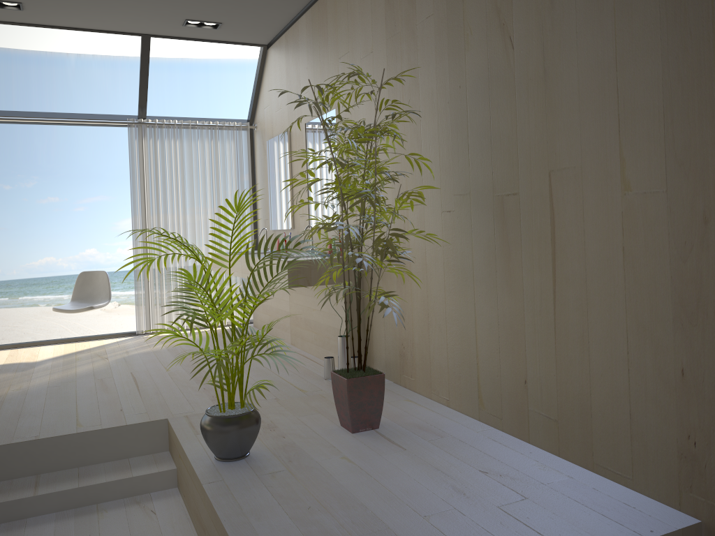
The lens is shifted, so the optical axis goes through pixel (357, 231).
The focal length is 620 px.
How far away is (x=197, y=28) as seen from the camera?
536cm

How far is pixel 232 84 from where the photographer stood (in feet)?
53.2

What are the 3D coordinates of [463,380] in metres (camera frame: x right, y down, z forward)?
(0.54, 0.76, 3.13)

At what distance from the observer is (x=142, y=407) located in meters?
3.49

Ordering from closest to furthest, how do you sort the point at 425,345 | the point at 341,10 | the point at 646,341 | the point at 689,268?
the point at 689,268
the point at 646,341
the point at 425,345
the point at 341,10

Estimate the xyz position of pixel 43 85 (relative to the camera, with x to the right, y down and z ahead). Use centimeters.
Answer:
(-757, -351, 1492)

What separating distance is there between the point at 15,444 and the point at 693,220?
10.1 feet

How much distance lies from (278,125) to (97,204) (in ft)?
36.8

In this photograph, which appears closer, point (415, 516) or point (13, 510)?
point (415, 516)

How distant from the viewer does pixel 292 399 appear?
11.6 feet

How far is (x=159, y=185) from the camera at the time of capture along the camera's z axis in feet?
19.7

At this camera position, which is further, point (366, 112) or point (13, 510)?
point (366, 112)

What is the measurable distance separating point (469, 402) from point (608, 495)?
99 cm

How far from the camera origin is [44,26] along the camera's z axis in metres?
5.13

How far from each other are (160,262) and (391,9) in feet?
11.6

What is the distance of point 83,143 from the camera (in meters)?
15.3

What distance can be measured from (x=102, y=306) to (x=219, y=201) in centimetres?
154

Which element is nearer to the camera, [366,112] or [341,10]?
[366,112]

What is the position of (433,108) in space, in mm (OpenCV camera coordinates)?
(404, -654, 3299)

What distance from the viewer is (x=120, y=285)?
15.5 meters

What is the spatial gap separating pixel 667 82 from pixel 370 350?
2645 mm

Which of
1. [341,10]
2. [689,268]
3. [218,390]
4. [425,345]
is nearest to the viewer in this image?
[689,268]

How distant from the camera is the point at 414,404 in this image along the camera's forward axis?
3345 millimetres
